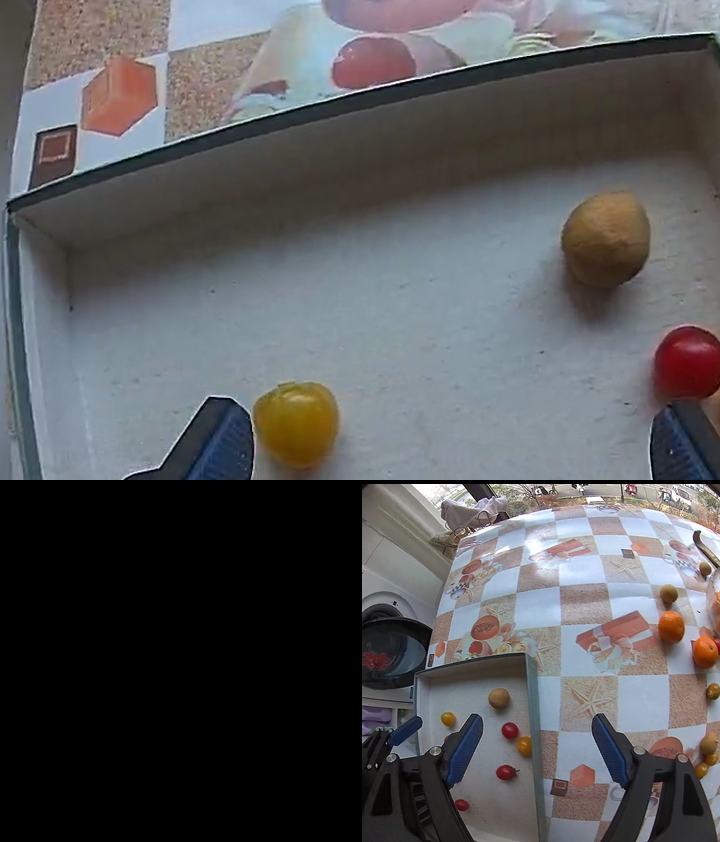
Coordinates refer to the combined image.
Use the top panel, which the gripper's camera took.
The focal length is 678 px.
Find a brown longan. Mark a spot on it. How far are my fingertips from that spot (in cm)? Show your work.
Where the fingertips would meet: pixel (449, 405), depth ≈ 13.1 cm
Brown longan: pixel (603, 238), depth ≈ 16.9 cm
Ahead = object depth - fingertip depth = 16.9 - 13.1 = 3.8 cm
Right of the fingertips ≈ 3.9 cm
Down from the fingertips ≈ -3.2 cm
Distance = √(ahead² + right² + down²) = √(3.8² + 3.9² + (-3.2)²) = 6.3 cm
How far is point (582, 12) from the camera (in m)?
0.220
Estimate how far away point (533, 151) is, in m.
0.200
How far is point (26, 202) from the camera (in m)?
0.159
